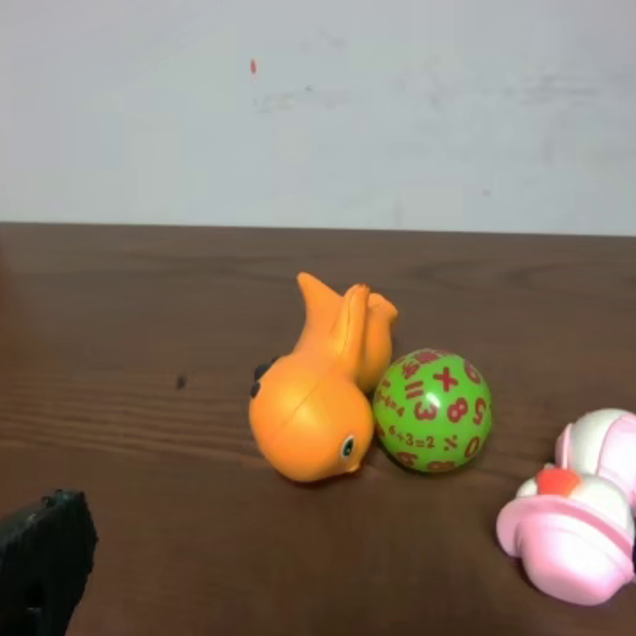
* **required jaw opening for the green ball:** 2.5 inches
